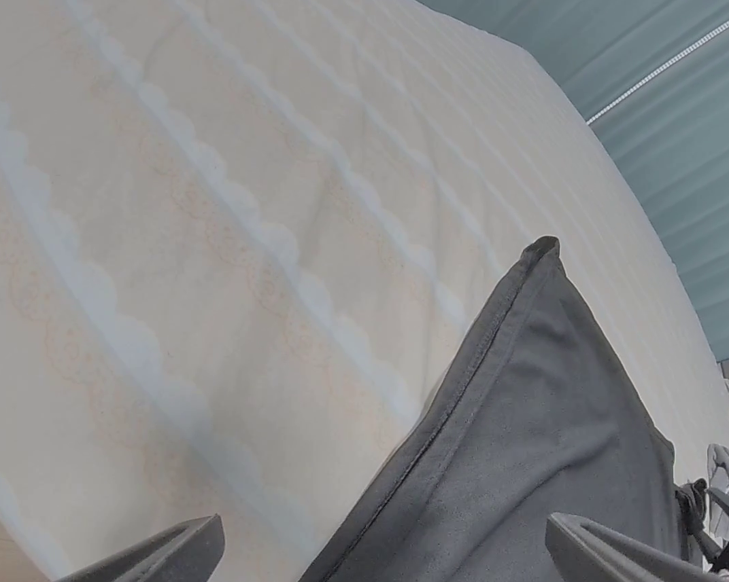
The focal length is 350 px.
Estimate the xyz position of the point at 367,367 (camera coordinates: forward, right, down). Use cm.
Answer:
(16.3, 0.1, 3.6)

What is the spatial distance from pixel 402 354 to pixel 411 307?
0.030m

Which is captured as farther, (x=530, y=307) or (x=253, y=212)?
(x=530, y=307)

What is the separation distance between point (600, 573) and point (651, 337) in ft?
1.836

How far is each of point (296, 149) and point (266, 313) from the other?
108mm

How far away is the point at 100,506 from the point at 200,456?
3.9 cm

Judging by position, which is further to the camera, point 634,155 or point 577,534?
point 634,155

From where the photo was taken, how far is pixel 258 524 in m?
0.109

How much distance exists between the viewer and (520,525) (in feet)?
0.525

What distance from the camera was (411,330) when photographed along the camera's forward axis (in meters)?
0.187

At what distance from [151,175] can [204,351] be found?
86 millimetres

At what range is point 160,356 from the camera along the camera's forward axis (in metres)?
0.118

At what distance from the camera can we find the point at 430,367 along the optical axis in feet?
0.600

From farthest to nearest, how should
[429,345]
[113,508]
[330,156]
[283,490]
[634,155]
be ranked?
1. [634,155]
2. [330,156]
3. [429,345]
4. [283,490]
5. [113,508]

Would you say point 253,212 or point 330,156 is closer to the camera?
point 253,212

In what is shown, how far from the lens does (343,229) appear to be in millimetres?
193

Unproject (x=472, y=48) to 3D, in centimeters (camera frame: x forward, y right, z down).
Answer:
(58.0, 18.8, -45.4)

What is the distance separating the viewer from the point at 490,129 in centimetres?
39.5

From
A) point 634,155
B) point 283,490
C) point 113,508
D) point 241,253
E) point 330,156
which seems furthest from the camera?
point 634,155

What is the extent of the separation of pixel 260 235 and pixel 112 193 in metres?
0.069

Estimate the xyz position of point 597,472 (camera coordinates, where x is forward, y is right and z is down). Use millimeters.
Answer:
(213, 179, 134)

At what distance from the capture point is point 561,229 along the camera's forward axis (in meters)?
0.380

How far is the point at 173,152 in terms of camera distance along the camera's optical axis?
159 mm
